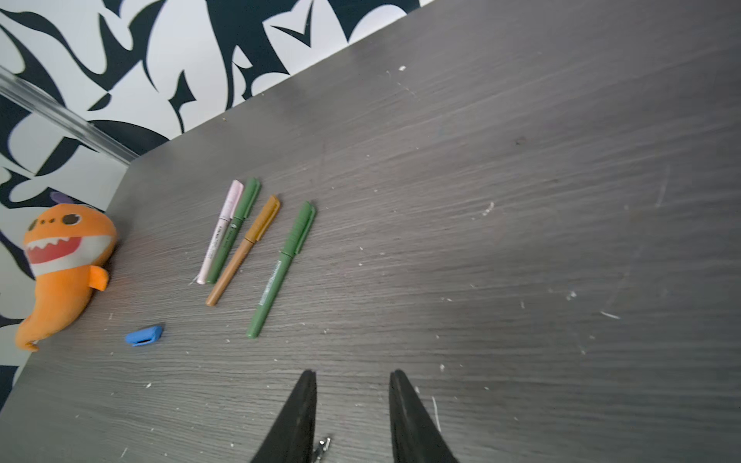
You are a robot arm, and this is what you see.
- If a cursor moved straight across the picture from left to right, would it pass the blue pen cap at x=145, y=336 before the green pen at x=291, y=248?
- Yes
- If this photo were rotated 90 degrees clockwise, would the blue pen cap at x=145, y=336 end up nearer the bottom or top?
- Top
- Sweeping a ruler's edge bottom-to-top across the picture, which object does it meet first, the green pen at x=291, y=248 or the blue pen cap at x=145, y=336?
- The blue pen cap
